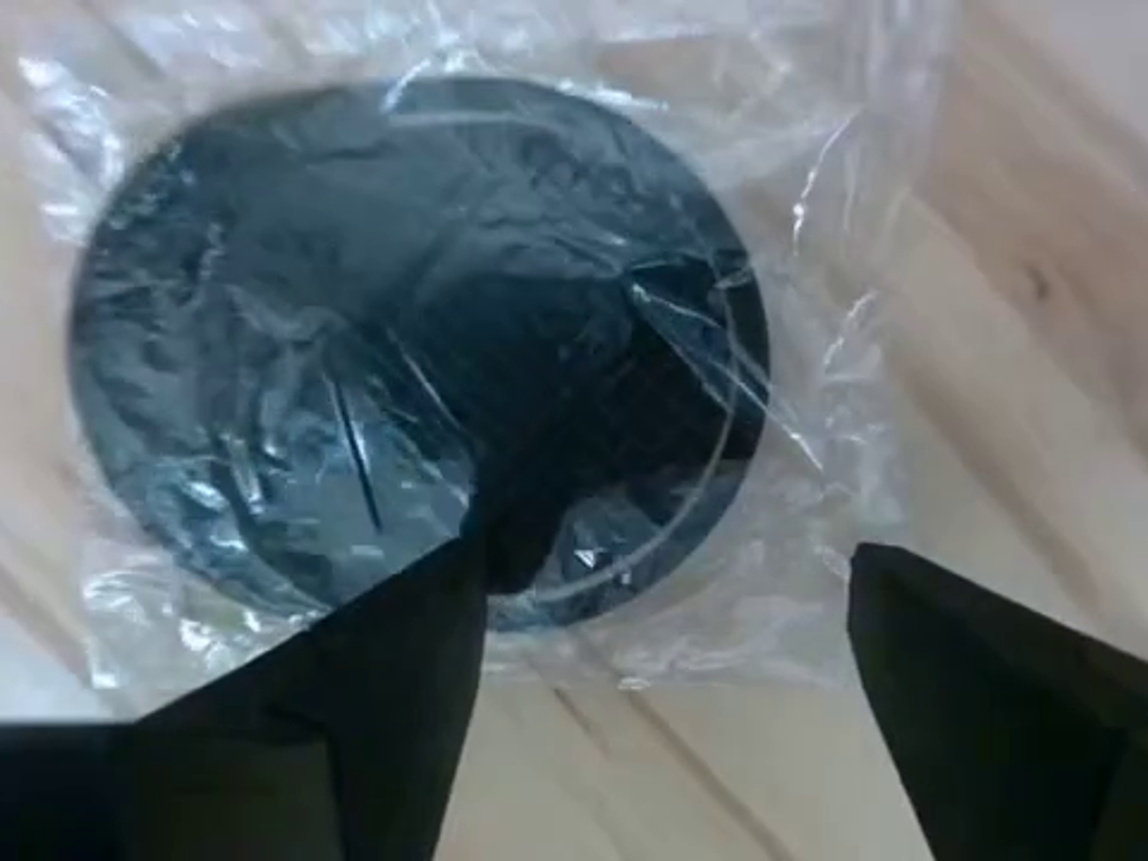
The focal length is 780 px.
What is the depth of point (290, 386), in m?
0.11
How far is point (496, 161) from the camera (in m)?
0.10
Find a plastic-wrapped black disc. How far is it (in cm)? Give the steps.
Position in the image: (419, 336)
Opposite edges: (73, 322), (767, 374)
Apparent span = √((767 - 73)² + (374 - 322)²) = 696 px
Real span ≈ 10.6 cm
Depth = focal length × real span / apparent span = 780 × 10.6 / 696 = 11.9 cm
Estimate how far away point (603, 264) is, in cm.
10.6
